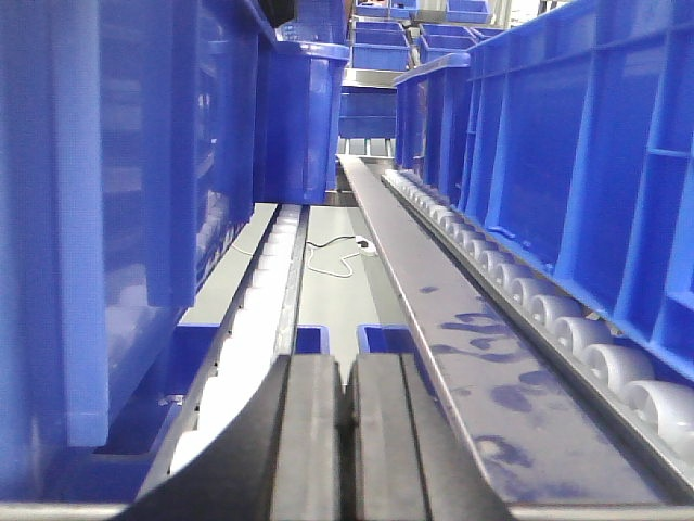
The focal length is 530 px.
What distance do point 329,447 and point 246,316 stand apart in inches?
9.78

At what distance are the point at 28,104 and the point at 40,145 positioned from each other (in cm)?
1.1

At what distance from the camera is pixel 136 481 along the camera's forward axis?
22.8 centimetres

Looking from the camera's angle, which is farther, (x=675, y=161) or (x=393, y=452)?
(x=675, y=161)

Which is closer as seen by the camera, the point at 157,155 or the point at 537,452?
the point at 537,452

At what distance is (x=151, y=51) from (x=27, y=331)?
0.114m

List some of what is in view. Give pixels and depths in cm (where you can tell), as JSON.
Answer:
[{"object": "roller track", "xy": [563, 325], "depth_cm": 27.8}, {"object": "blue bin wall", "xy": [107, 217]}, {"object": "flat steel divider", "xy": [467, 358], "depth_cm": 25.2}]

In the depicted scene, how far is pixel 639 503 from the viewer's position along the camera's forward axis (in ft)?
0.582

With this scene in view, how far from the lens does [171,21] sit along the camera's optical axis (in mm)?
222

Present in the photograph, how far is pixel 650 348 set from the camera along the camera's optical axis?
0.215 meters

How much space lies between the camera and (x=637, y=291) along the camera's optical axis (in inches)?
9.25

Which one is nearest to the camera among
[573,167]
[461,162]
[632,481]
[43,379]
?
[43,379]

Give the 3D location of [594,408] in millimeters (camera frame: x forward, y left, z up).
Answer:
(234, -113, -75)

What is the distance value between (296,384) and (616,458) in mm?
161

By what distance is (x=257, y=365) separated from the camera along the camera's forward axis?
0.883 feet

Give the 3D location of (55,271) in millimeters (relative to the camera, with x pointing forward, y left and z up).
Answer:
(149, 77, -10)

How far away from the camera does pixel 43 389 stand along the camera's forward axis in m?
0.160

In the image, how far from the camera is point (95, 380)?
165 millimetres
